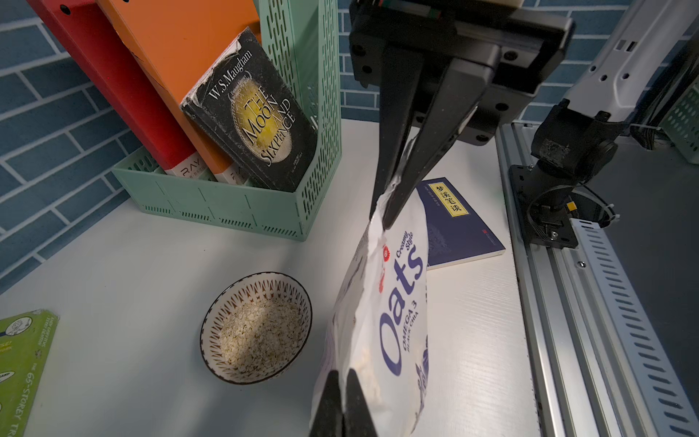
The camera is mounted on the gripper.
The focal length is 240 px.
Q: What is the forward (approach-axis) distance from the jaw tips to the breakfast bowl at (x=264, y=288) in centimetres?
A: 17cm
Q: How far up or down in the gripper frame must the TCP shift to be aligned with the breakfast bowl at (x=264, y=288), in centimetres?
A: down 10cm
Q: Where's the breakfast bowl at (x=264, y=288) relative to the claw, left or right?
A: left
